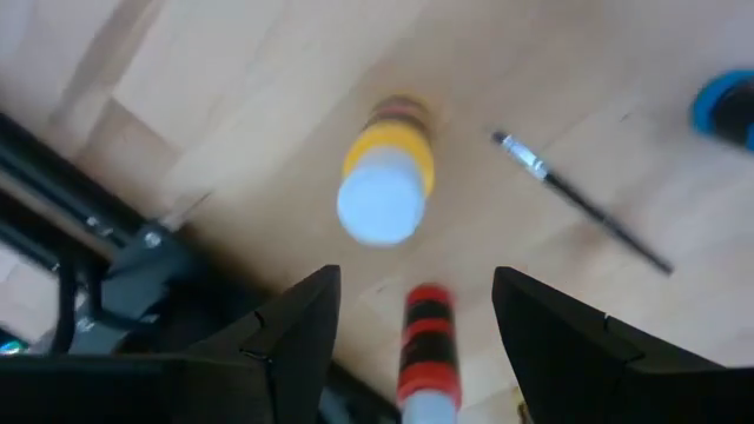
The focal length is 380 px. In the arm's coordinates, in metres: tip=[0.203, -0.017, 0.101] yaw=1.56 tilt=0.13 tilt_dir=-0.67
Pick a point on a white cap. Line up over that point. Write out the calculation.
White cap: at (381, 194)
Going straight down, the gripper lands at: (415, 161)
Gap right in the picture: about -0.011 m
Gap up in the picture: about 0.020 m (measured parallel to the ground, though from here the point appears below the landing spot)
Picture right, in the arm's axes = (cos(yaw), sin(yaw)) = (cos(1.56), sin(1.56)) = (0.011, 1.000)
Picture up, in the arm's axes = (-sin(yaw), cos(yaw)) = (-1.000, 0.011)
Move = gap right * picture right + gap up * picture up = -0.011 * (0.011, 1.000) + 0.020 * (-1.000, 0.011) = (-0.020, -0.011) m
New position = tip + move = (0.203, -0.017) + (-0.020, -0.011) = (0.183, -0.028) m
Distance to move = sqrt((-0.020)^2 + (-0.011)^2) = 0.023 m
Lined up before moving (within 0.02 m)? 0.023 >= 0.02, so no
